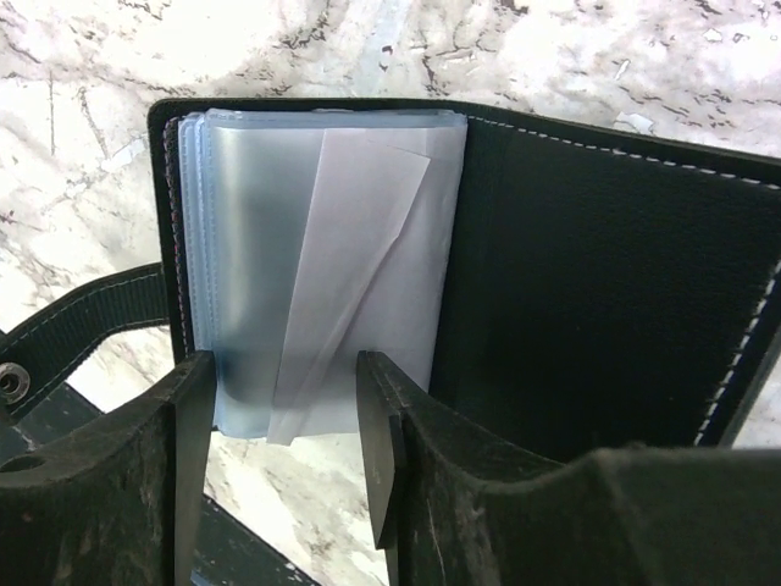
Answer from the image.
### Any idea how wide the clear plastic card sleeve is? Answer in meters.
0.065

